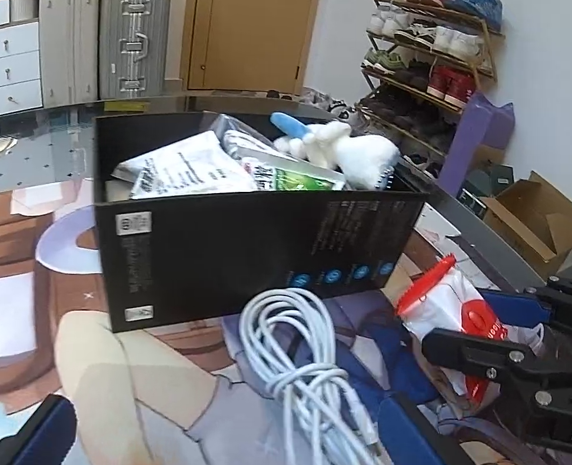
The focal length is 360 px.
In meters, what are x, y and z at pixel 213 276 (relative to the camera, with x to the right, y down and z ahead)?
(-0.034, 0.020, 0.165)

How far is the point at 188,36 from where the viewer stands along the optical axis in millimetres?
2076

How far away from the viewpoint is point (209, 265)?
0.161 metres

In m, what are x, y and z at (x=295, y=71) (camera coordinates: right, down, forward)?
(0.111, -1.241, 2.596)

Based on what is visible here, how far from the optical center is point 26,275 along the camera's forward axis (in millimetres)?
175

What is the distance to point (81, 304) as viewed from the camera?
169 mm

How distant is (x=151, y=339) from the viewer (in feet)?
0.534

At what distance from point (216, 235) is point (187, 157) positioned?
2.91 inches

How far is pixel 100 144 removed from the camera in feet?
0.673

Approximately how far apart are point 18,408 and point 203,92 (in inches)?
96.59

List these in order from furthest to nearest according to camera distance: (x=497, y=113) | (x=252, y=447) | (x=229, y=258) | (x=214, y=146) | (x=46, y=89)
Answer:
(x=46, y=89) → (x=497, y=113) → (x=214, y=146) → (x=229, y=258) → (x=252, y=447)

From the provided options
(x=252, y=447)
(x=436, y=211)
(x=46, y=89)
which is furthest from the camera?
(x=46, y=89)

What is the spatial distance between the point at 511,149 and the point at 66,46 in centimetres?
210.0

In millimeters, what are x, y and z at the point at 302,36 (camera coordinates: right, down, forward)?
(176, -1478, 2437)

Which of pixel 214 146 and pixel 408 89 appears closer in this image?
pixel 214 146

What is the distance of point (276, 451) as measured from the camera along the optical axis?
0.430ft

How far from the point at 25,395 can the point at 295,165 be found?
194 mm

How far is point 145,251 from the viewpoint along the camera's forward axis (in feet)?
0.460

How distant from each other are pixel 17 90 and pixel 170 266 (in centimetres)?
190.2

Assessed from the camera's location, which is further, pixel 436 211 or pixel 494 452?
pixel 436 211

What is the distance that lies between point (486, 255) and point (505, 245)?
7.1 centimetres

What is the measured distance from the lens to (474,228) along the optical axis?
38.4 centimetres

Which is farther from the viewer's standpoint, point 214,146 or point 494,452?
point 214,146
